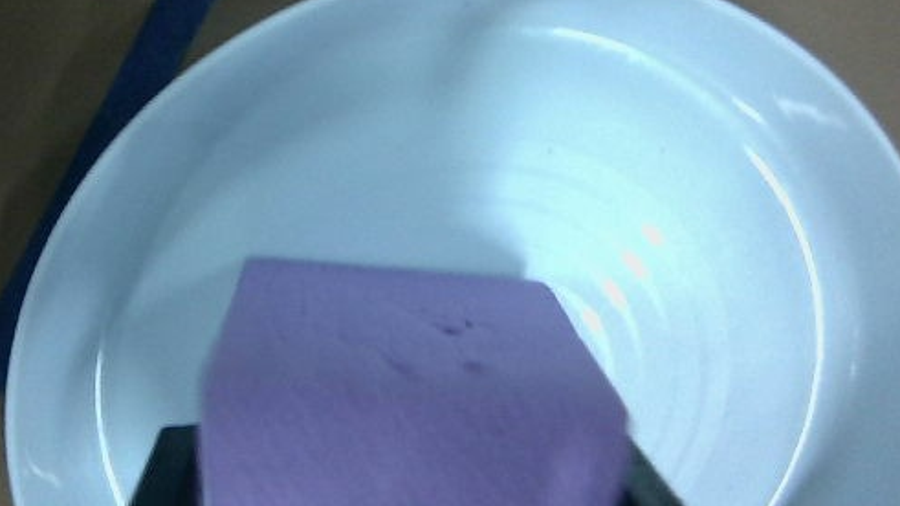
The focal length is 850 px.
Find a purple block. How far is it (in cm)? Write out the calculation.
Position in the image: (415, 429)
Edge pixels: (200, 427), (624, 427)
Apparent size = 624 - 200 = 424 px
Real size ~ 6.6 cm
Distance from the camera = focal length * real size / apparent size = 850 * 6.6 / 424 = 13.2 cm
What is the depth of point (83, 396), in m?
0.187
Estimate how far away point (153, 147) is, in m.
0.173
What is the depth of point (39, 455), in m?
0.184
